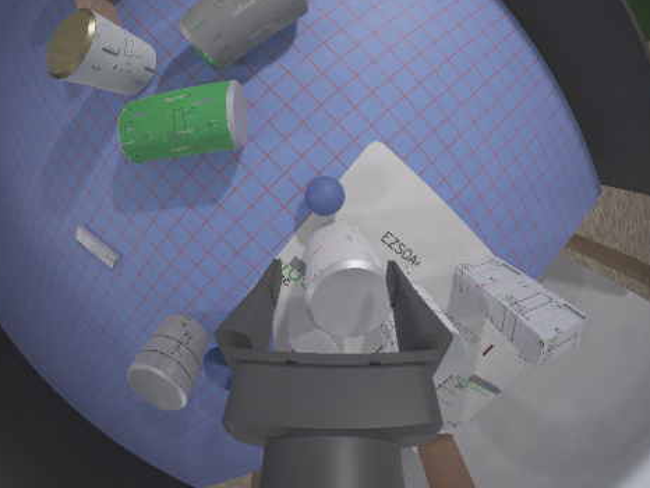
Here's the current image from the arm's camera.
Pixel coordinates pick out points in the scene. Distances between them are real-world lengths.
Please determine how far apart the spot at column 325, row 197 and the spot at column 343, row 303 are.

10.3 centimetres

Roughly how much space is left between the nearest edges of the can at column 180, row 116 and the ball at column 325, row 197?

7.3 centimetres

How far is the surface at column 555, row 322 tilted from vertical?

0 degrees

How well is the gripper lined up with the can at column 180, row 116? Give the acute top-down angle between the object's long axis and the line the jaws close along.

3 degrees

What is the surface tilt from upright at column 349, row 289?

90 degrees

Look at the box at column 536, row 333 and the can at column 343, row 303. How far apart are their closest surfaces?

12.0 centimetres

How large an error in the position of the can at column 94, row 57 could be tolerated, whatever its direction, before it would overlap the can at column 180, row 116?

2.3 centimetres

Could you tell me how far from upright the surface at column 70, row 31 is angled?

90 degrees

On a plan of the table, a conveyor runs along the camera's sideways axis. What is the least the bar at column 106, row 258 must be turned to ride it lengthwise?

33 degrees

